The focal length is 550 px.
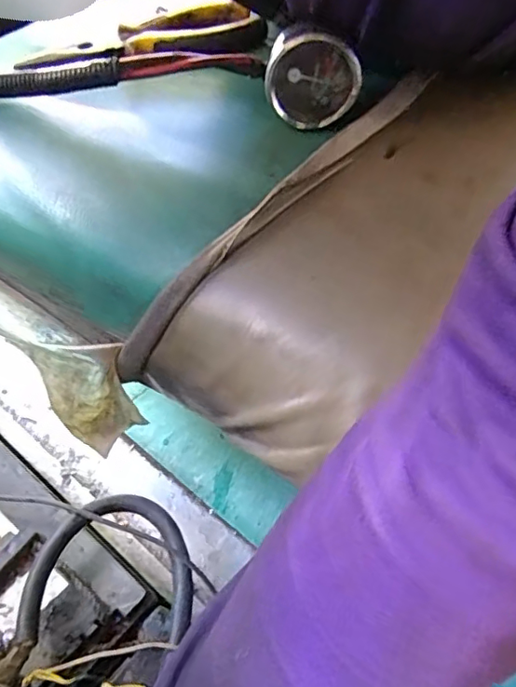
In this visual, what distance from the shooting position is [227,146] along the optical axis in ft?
1.095

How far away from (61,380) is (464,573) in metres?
0.273

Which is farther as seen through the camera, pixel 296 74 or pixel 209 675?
pixel 296 74

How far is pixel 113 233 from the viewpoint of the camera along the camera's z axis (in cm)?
28.9

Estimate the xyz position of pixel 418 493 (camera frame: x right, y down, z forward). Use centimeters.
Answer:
(4.7, 4.4, 16.0)

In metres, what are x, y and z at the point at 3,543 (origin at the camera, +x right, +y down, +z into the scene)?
(-0.207, 0.163, 0.448)

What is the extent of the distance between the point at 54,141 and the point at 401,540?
0.925 feet

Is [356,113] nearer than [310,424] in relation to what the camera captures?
No

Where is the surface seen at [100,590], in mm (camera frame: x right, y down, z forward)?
(-123, 192, 428)

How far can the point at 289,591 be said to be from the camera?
0.198 m

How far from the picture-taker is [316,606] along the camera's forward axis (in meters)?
0.182

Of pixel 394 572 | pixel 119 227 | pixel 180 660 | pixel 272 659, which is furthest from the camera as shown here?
pixel 119 227

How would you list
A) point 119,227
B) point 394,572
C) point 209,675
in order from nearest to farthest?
point 394,572, point 209,675, point 119,227

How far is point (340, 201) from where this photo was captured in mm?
297

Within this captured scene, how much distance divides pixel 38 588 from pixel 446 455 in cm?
35.6

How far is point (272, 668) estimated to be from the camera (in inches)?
7.91

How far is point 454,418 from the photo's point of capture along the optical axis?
15.9cm

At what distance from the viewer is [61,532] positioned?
1.393ft

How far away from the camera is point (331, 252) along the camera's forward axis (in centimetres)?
27.6

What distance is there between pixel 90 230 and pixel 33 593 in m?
0.273

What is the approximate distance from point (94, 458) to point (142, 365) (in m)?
0.322

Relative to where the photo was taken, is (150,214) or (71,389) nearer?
(150,214)

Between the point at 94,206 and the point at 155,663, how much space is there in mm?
317
